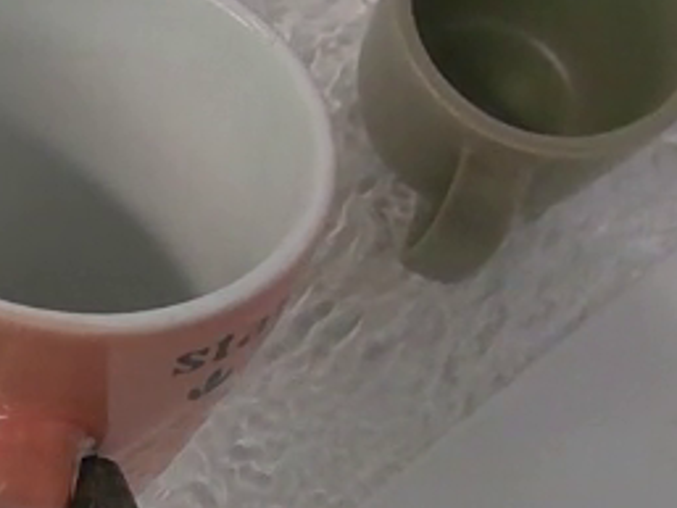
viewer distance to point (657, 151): 12.0 in
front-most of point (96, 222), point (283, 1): point (96, 222)
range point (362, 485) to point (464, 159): 2.9 in
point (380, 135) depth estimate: 10.4 in
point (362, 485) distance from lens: 10.2 in
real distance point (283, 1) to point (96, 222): 5.7 in
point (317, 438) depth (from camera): 10.2 in
